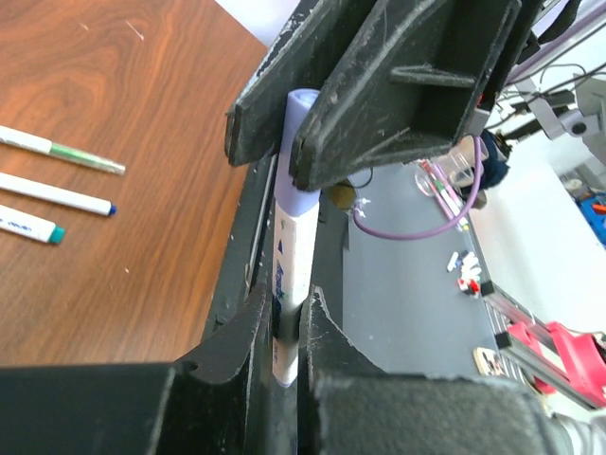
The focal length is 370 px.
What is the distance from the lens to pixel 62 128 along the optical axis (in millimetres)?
287

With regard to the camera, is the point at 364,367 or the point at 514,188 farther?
the point at 514,188

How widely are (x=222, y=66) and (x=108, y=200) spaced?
11.67 inches

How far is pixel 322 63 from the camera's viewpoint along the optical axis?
9.5 centimetres

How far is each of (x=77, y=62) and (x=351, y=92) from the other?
35.7 centimetres

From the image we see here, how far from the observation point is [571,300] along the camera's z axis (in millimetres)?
2024

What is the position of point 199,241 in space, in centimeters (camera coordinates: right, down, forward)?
(-9.7, 0.9, 32.7)

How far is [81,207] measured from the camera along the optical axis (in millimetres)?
262

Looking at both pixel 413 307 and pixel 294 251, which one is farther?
pixel 413 307

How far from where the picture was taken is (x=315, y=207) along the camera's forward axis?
0.363 feet

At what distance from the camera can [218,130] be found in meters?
0.425

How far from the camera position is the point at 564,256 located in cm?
217.9

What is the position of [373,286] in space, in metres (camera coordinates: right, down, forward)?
(0.084, 0.073, 0.481)

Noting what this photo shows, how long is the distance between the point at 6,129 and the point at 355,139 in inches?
10.81

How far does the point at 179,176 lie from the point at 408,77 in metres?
0.295

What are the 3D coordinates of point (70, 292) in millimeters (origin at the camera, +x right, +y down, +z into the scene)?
(-153, 40, 235)

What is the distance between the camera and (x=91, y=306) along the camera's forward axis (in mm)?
239

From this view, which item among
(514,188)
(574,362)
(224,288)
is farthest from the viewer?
(514,188)

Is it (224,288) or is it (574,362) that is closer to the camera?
(224,288)

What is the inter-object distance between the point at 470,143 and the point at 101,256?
0.832 meters

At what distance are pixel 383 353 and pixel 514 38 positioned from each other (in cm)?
36.6

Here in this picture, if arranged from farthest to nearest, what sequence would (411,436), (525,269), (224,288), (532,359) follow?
(525,269)
(532,359)
(224,288)
(411,436)

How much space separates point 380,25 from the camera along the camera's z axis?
81 millimetres
